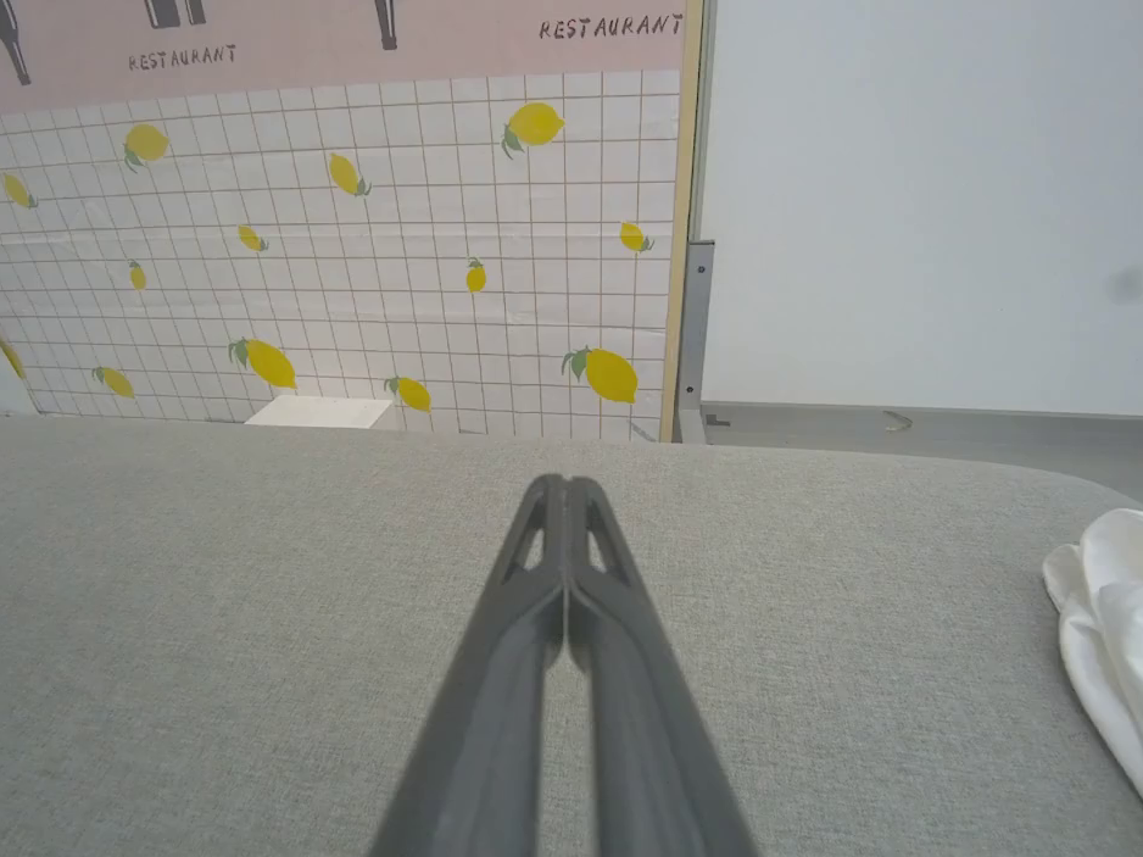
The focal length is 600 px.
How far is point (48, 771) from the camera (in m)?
0.229
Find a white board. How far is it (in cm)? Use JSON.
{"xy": [1012, 217], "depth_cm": 89.5}
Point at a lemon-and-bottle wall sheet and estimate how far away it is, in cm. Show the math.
Location: (340, 202)
Edge pixels: (294, 89), (294, 393)
Apparent size = 393 - 89 = 304 px
True size ~ 47.9 cm
Distance = focal length * true size / apparent size = 600 * 47.9 / 304 = 94.5 cm
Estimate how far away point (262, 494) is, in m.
0.395
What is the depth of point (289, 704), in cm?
25.3
